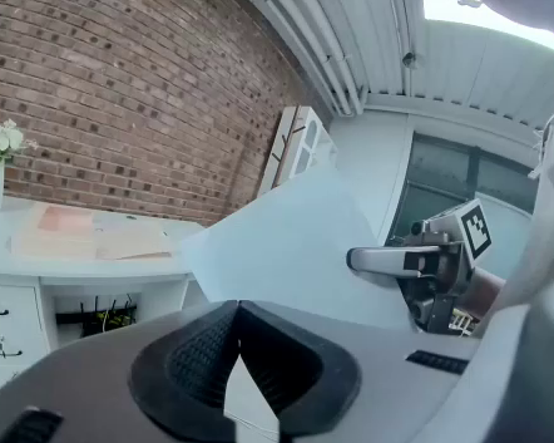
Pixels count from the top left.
farther item, the spot at pixel x=351, y=93 vs the spot at pixel x=270, y=254: the spot at pixel x=351, y=93
farther item, the spot at pixel x=261, y=134 vs the spot at pixel x=359, y=235: the spot at pixel x=261, y=134
farther item, the spot at pixel x=187, y=50 vs the spot at pixel x=372, y=163: the spot at pixel x=372, y=163
the spot at pixel x=381, y=227 camera range: 8 ft
line length the spot at pixel x=351, y=93 to the spot at pixel x=359, y=235: 8 ft
true distance the spot at pixel x=187, y=50 to the spot at pixel x=270, y=254: 4 ft
